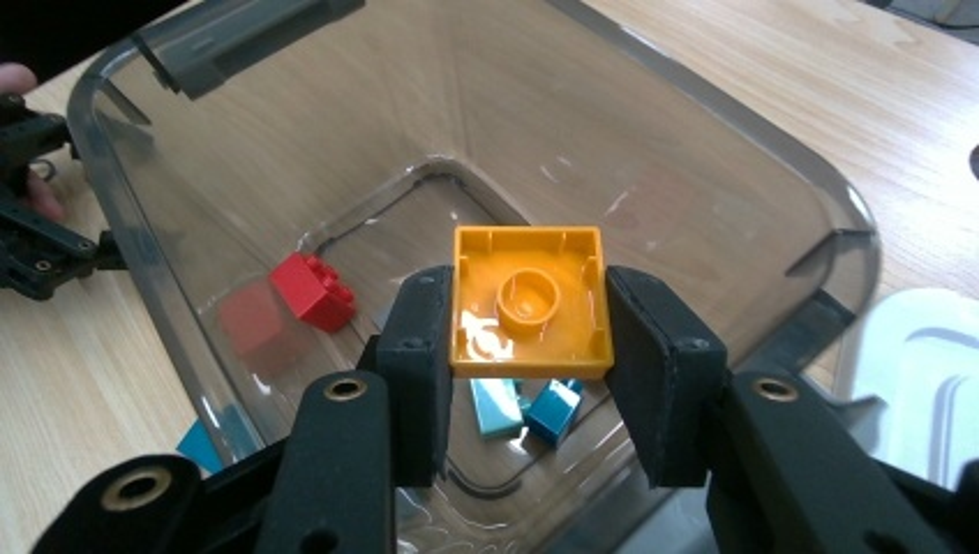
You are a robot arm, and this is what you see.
Operator: Numbering the items starting from the image's right edge, which gets number 1, the orange brick at column 532, row 301 or the red brick at column 312, row 289?
Robot: The orange brick
Operator: Would `dist(the orange brick at column 532, row 301) < dist(the red brick at column 312, row 289)` evaluate to true, with dist measured from the camera?
Robot: Yes
Operator: If a robot used the orange brick at column 532, row 301's position as its estimate of where the red brick at column 312, row 289 is, which way would that estimate be off in the image, right or left?
Robot: Right
